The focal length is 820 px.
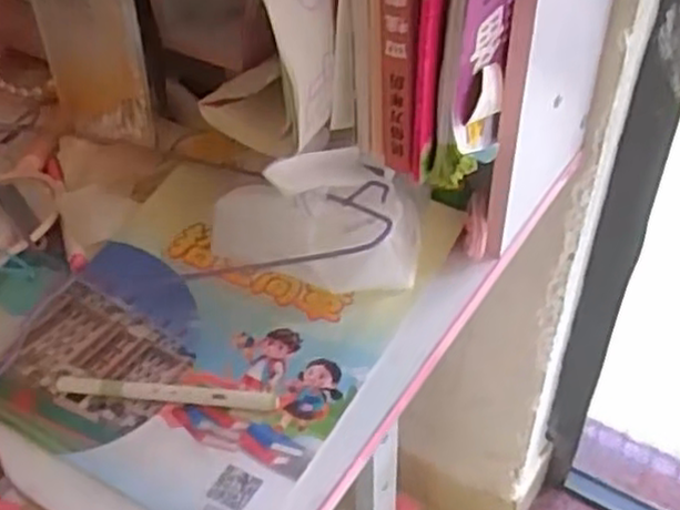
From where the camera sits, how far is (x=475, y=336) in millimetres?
879

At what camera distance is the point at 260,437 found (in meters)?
0.477

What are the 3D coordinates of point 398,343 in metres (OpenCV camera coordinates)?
(0.037, 0.056, 0.527)

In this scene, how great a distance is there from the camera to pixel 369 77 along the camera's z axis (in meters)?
0.471

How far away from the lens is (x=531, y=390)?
924mm

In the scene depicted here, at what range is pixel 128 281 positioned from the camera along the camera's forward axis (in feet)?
1.839

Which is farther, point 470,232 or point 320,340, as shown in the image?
point 470,232

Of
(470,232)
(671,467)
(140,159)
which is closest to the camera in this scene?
(470,232)

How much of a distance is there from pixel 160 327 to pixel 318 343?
106mm

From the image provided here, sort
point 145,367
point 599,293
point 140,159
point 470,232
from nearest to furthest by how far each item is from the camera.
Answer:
1. point 145,367
2. point 470,232
3. point 140,159
4. point 599,293

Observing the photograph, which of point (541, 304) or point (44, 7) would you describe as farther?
point (541, 304)

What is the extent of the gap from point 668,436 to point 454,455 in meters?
0.426

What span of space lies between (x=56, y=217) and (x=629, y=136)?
1.663 ft

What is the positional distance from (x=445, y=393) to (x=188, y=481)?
1.855 feet

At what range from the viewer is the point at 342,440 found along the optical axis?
1.547ft

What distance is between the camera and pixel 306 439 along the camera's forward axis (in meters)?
0.475

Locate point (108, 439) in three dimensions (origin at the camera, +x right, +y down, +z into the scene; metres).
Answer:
(-0.137, 0.109, 0.481)

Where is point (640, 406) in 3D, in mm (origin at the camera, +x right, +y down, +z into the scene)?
(470, 236, 1322)

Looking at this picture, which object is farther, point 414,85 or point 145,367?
point 145,367

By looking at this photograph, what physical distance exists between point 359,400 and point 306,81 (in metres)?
0.190

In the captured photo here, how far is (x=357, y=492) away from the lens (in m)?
1.039

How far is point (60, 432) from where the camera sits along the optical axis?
0.484 meters

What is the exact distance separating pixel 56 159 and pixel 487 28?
0.382 metres
